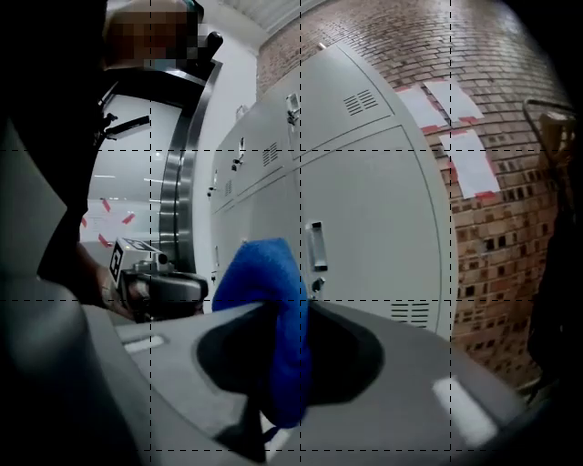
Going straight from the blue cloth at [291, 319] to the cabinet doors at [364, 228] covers 8.3 inches.
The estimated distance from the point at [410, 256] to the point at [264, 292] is 9.1 inches.
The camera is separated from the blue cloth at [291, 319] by 3.4 inches.
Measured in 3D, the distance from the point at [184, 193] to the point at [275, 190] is 24.5 inches.
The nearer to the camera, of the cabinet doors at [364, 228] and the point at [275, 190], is the cabinet doors at [364, 228].
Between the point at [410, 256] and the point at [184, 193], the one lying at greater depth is the point at [184, 193].
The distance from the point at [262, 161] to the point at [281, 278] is 17.3 inches.
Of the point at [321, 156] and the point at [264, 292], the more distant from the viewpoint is the point at [321, 156].
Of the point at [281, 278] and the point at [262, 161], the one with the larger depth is the point at [262, 161].
